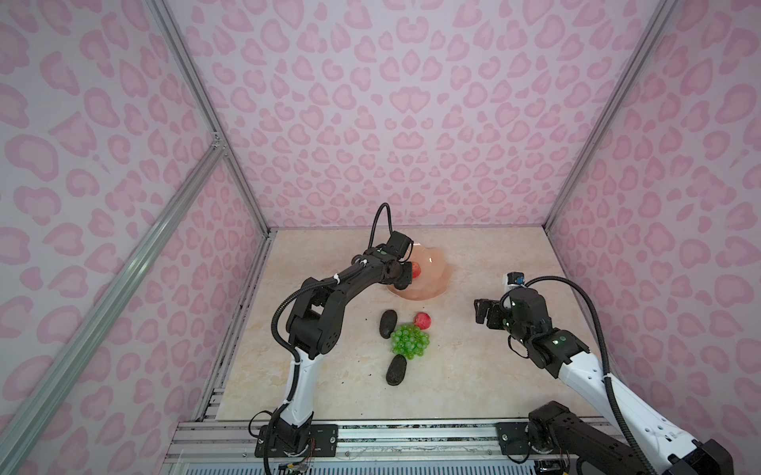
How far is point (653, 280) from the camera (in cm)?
79.0
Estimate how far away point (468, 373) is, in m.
0.857
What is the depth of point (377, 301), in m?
1.016
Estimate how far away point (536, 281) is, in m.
0.684
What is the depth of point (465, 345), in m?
0.913
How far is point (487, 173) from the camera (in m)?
1.082
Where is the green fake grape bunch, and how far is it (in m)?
(408, 341), 0.860 m
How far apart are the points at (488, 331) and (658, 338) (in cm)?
42.6
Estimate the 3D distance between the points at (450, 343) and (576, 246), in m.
0.623
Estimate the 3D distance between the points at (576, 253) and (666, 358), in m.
0.439
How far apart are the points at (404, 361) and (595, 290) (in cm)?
69.8
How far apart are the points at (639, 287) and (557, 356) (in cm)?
50.0
